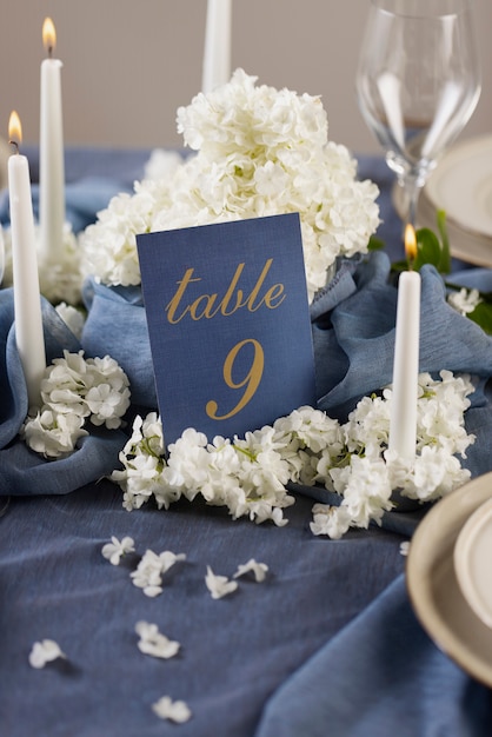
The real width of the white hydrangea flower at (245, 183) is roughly 0.221 meters.
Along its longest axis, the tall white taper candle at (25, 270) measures 0.229 meters.
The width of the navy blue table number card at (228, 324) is 0.123 meters.
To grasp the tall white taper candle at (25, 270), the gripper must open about 0.019 meters.
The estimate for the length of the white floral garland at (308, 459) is 0.270 meters.
